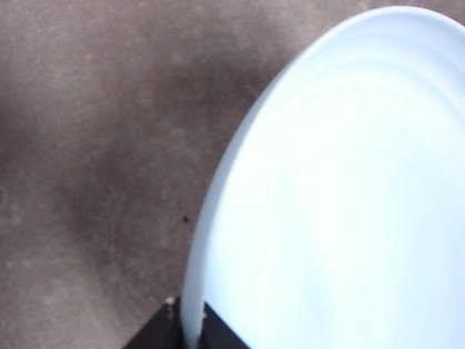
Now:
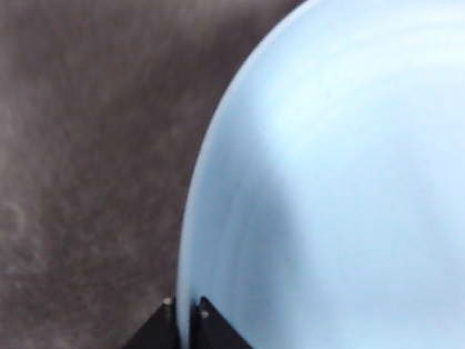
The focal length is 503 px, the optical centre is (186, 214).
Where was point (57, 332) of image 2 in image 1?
[17, 262]
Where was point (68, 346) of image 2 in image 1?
[24, 270]
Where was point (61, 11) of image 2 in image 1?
[23, 77]
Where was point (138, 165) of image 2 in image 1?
[69, 168]
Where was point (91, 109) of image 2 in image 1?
[41, 134]
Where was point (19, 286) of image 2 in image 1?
out of view
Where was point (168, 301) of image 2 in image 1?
on the gripper
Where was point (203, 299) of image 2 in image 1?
on the gripper
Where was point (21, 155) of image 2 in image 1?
out of view
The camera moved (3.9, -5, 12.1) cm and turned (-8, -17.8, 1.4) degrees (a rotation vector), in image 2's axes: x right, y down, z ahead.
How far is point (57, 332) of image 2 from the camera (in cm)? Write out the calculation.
Same point in image 1: (17, 262)
Lens distortion: small
With the camera's turn undone = (17, 262) rotated by (8, 17.8, -1.4) degrees = (180, 192)
Shift in y = 192 - 332 = -140 px
Pixels from centre = 192 - 214 = -22 px
Depth = (focal length * move down - pixels from centre * move ahead) / shift = (503 * (-5) - (-22) * 12.1) / (-140) = (-2515 - (-266.2)) / (-140) = -2248.8 / (-140) = 16.1 cm
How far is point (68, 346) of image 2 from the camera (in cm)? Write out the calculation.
Same point in image 1: (24, 270)
Lens distortion: small
With the camera's turn undone = (24, 270) rotated by (8, 17.8, -1.4) degrees = (187, 200)
Shift in y = 200 - 346 = -146 px
Pixels from centre = 200 - 214 = -14 px
Depth = (focal length * move down - pixels from centre * move ahead) / shift = (503 * (-5) - (-14) * 12.1) / (-146) = (-2515 - (-169.4)) / (-146) = -2345.6 / (-146) = 16.1 cm
